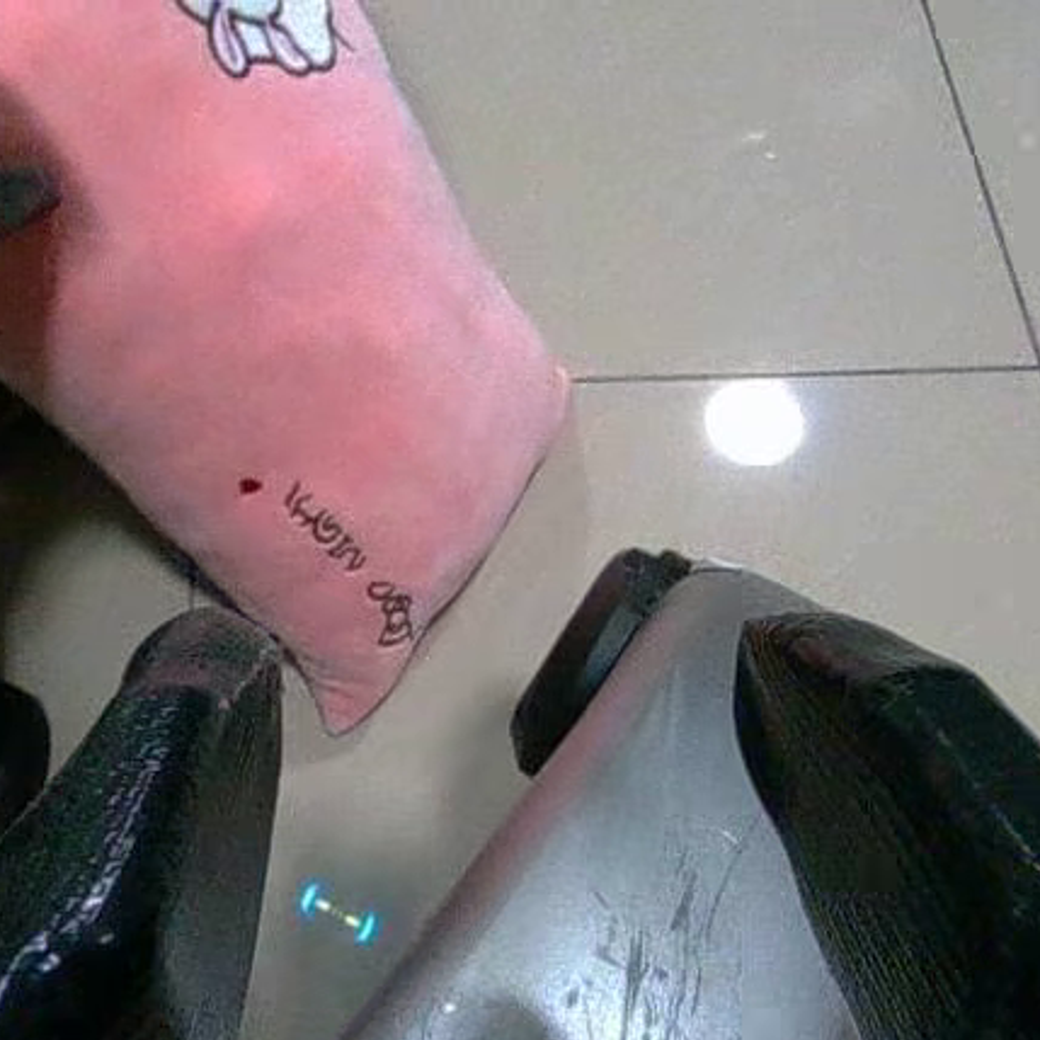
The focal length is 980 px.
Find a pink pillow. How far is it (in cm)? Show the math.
Pixel: (255, 309)
Endpoints: (80, 443), (400, 102)
Size in pixels = sqrt((400 - 80)^2 + (443 - 102)^2) = 468 px
Actual size: about 21.3 cm
Depth = focal length * actual size / size in pixels = 980 * 21.3 / 468 = 44.6 cm
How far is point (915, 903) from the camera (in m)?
0.067
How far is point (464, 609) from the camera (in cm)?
58.1
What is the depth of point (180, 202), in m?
0.388
